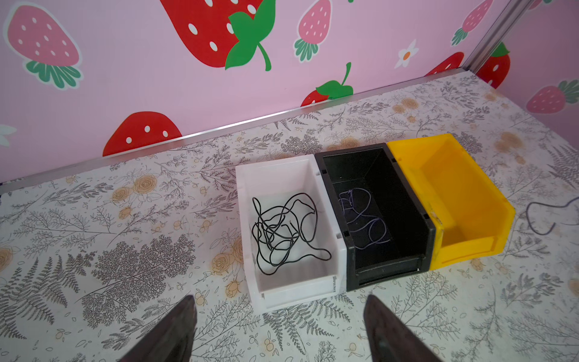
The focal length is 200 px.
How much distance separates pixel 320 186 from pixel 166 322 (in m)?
0.230

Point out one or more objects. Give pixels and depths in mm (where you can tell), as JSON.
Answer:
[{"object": "white bin", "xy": [297, 291], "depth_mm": 245}, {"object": "black bin", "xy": [391, 272], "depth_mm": 265}, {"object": "dark purple cable", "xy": [364, 222]}]

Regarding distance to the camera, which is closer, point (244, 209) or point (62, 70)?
point (244, 209)

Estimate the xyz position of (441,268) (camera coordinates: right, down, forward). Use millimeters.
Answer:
(236, 112, 301)

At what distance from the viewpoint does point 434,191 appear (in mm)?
357

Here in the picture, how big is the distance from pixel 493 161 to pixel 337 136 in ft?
1.003

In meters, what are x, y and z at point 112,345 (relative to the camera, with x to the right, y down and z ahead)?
(-0.213, 0.185, 0.254)

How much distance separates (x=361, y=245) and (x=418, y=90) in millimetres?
425

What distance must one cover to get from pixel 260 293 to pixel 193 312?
162 mm

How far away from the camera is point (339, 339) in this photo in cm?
25.8

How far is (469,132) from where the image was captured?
0.436m

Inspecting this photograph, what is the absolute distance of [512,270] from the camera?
0.300 meters

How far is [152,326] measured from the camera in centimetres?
26.3

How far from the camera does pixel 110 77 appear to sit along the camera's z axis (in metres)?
0.319

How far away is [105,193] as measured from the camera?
357mm

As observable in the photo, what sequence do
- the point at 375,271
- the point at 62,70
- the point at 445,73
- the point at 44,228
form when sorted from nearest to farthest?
the point at 375,271, the point at 62,70, the point at 44,228, the point at 445,73

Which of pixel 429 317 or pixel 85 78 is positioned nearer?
pixel 429 317

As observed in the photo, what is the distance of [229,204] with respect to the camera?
13.67 inches
